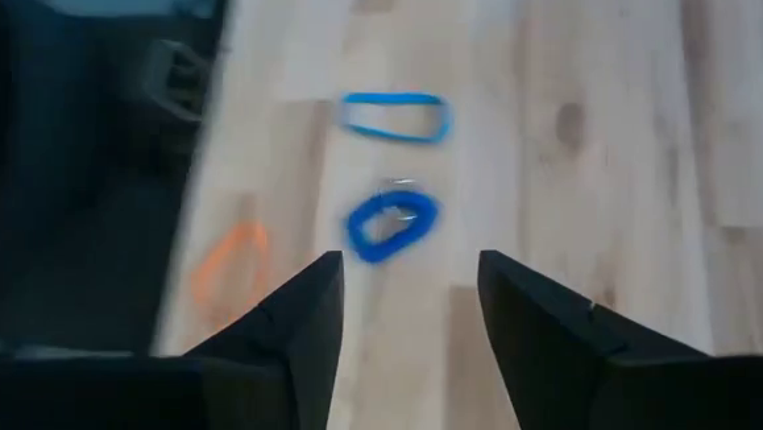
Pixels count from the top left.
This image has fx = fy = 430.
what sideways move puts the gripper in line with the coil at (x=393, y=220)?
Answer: 2 millimeters left
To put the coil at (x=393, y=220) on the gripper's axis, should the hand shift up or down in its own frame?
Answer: down
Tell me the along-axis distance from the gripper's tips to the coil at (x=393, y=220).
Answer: 146 millimeters
